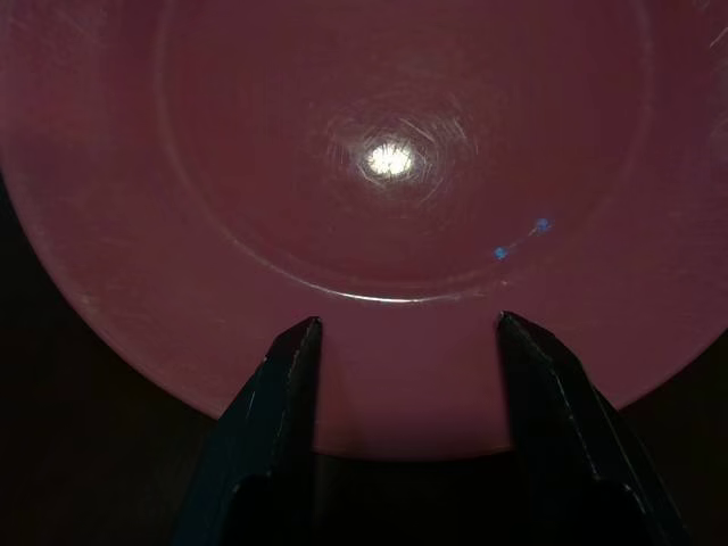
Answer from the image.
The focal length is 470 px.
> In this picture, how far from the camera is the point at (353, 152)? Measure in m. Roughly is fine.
0.13m
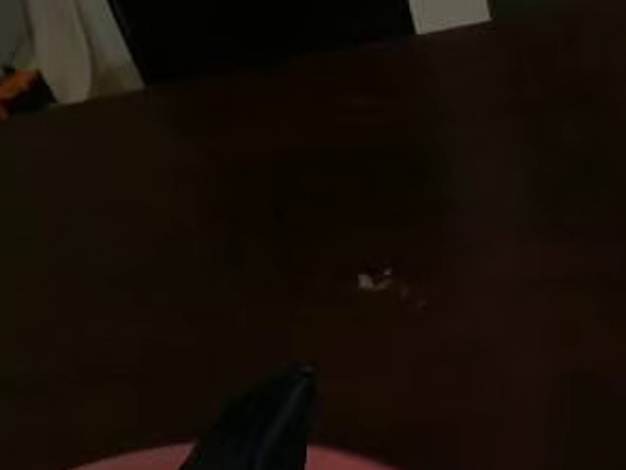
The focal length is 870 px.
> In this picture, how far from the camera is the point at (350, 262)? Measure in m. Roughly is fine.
0.33m
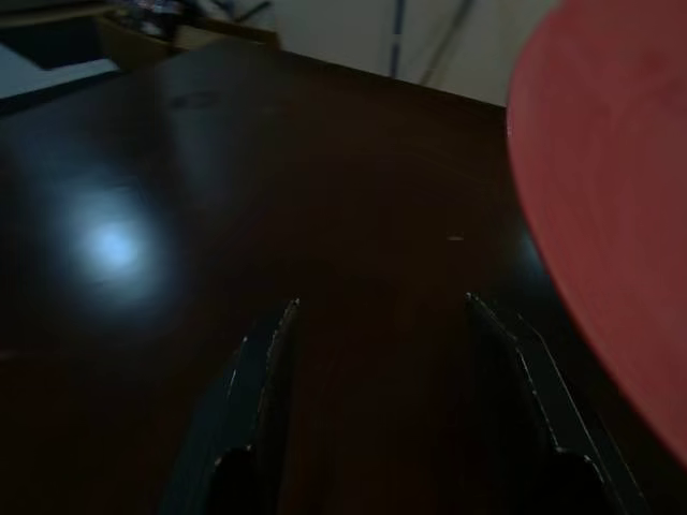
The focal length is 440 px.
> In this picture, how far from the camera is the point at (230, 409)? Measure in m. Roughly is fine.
0.07m
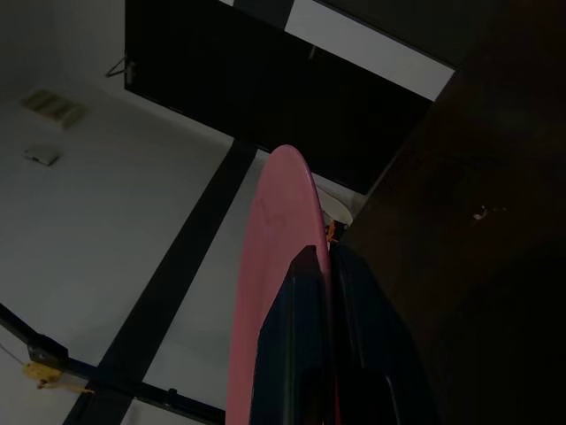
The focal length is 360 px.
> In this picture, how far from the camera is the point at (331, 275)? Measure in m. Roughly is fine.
0.09m
